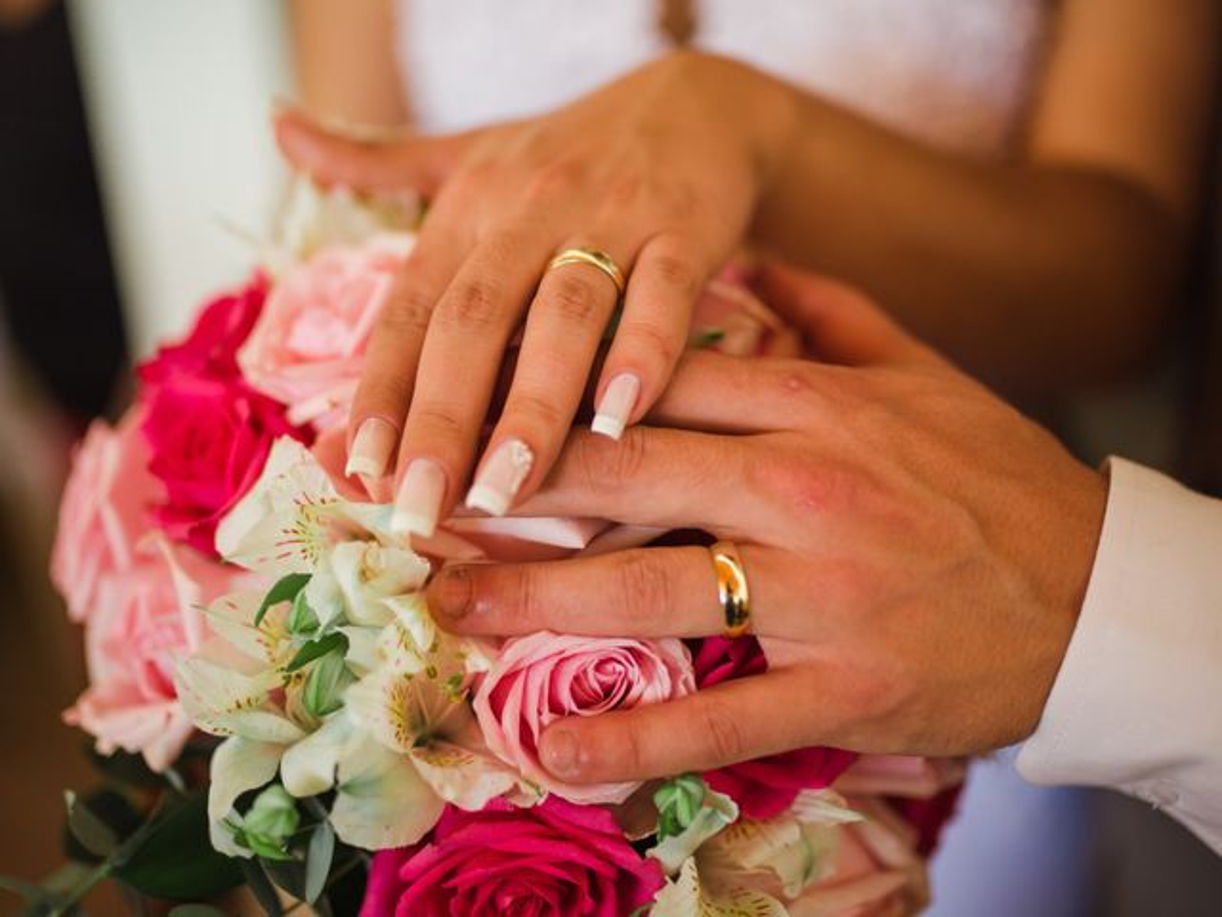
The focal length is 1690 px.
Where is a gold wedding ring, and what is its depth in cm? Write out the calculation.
Pixel: (732, 587)
Endpoints: (722, 541), (741, 635)
Span in pixels = √((741 - 722)² + (635 - 541)²) = 96 px
Physical span ≈ 2.0 cm
Depth = focal length · physical span / span in pixels = 1690 · 2.0 / 96 = 35.2 cm
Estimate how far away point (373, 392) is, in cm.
36.8
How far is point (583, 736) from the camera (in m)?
0.340
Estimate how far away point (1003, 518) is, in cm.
37.6
